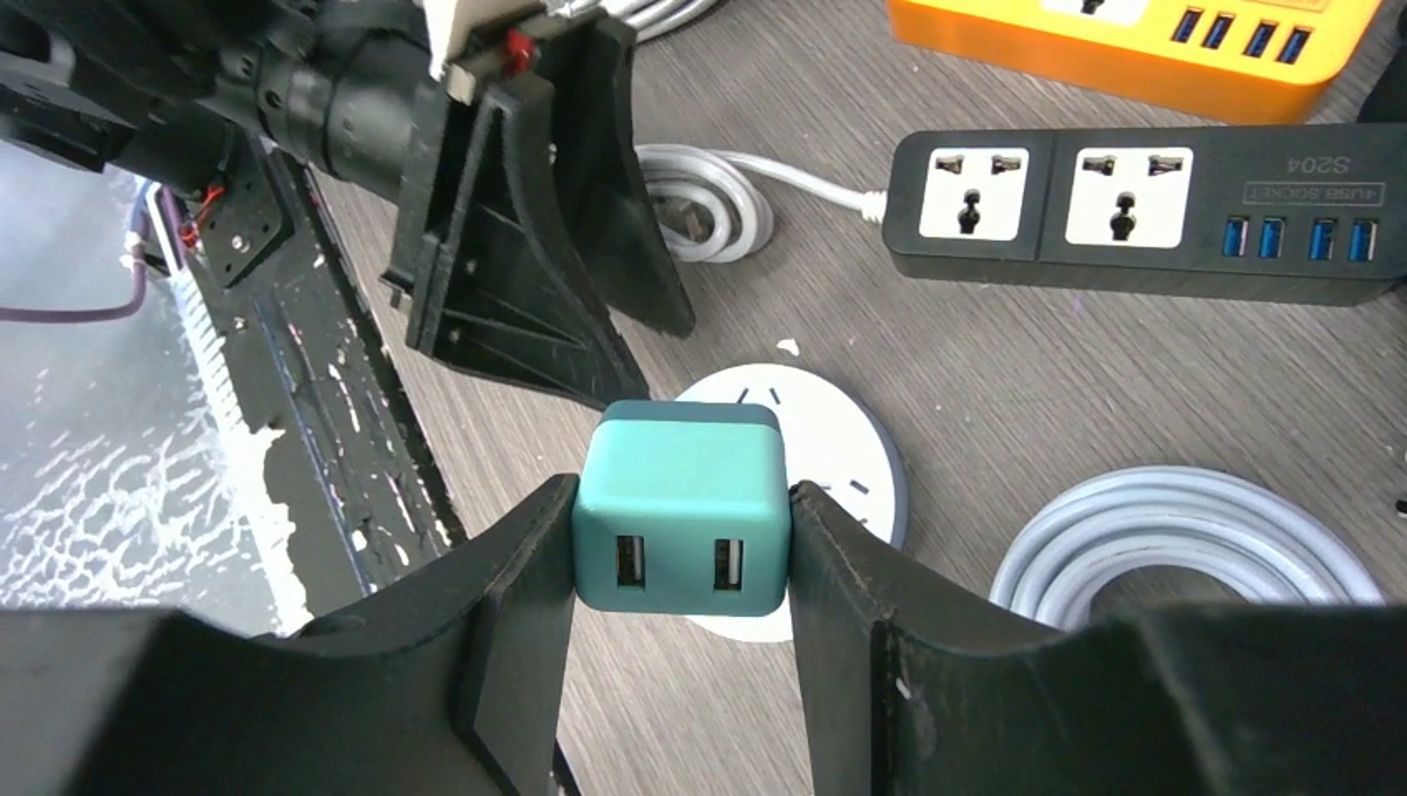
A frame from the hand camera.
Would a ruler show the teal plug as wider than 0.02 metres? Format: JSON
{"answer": true}
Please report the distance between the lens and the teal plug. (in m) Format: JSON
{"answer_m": 0.125}
